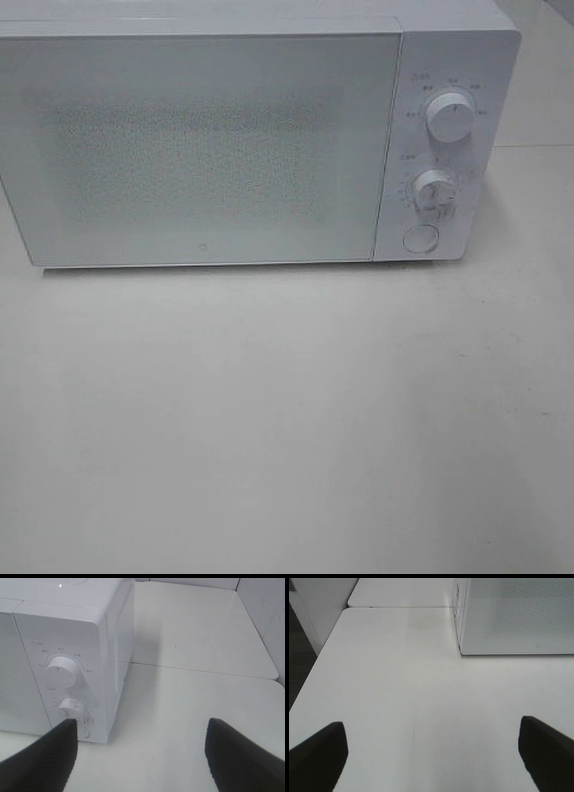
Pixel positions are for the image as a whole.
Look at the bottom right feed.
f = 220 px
1. Compared with the white desk at (400, 690), is pixel (457, 637) farther from the camera? True or false?
true
2. Compared with pixel (391, 614), is pixel (430, 709) farther from the camera? True or false?
false
3. Compared with pixel (351, 738), is pixel (469, 635) farther from the camera? True or false?
true
